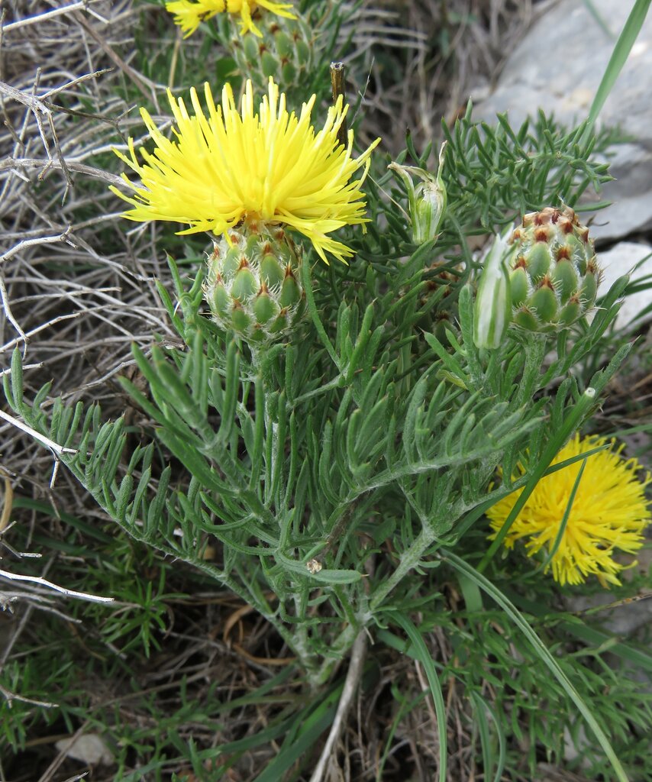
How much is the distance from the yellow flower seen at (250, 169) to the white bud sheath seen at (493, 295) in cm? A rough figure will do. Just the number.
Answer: 5
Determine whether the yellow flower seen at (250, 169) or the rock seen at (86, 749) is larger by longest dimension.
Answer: yellow flower
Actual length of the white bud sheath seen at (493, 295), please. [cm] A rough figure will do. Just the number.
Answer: 2
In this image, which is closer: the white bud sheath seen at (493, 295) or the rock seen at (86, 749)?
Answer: white bud sheath
